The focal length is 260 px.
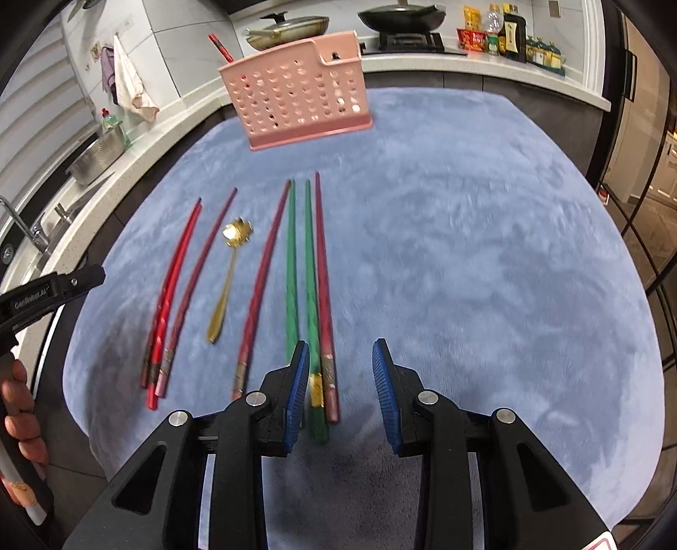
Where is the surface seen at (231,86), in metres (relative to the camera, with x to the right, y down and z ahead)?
(-0.146, -0.265, 0.253)

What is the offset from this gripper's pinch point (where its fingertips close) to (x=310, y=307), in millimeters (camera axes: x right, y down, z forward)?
(-21, -21, 44)

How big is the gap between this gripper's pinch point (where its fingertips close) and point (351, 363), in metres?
0.022

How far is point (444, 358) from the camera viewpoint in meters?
0.138

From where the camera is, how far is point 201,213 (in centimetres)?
27.7

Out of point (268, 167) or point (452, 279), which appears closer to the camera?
point (452, 279)

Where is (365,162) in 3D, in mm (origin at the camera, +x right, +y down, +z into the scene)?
(27, -133, 262)

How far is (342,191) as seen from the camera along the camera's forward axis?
0.240 metres

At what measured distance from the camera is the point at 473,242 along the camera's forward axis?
0.178 m

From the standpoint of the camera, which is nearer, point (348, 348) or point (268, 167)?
point (348, 348)

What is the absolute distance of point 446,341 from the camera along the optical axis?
0.143m

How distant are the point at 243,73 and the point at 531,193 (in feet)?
1.188

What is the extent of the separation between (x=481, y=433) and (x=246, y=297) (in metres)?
0.176

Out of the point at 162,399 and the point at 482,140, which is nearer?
the point at 162,399

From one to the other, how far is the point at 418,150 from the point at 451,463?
29.4 cm

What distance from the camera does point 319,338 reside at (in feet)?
0.524

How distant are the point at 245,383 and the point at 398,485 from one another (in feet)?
0.362

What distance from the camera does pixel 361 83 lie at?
263mm

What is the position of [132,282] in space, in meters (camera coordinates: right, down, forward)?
(-0.247, -0.002, 0.240)

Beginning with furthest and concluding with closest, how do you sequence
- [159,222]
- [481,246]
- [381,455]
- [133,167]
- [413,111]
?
[133,167] → [413,111] → [159,222] → [481,246] → [381,455]

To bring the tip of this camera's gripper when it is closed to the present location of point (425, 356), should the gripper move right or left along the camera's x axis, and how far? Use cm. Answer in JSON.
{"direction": "right", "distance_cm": 4.8}

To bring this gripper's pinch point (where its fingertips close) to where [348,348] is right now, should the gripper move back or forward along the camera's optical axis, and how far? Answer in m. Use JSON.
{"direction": "forward", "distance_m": 0.025}

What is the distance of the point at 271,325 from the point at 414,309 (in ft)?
0.312

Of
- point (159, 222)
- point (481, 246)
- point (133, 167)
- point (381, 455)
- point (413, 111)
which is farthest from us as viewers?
point (133, 167)

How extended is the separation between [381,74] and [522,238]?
25.50 inches

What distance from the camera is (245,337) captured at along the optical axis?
6.54 inches

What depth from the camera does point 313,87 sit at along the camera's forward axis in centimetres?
26.3
